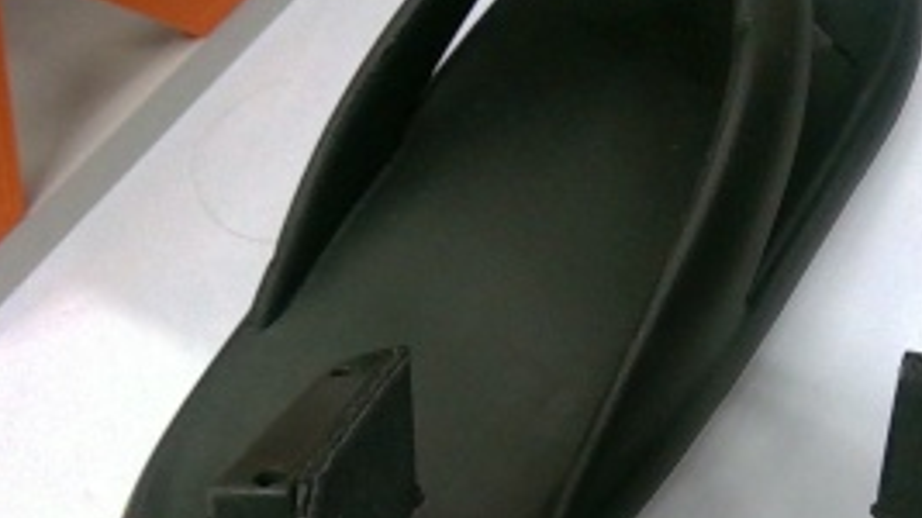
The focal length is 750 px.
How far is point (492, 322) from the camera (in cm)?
16.5
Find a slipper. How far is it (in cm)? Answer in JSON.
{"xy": [585, 174], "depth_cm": 18.3}
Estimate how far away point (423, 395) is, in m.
0.158
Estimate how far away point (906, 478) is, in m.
0.096
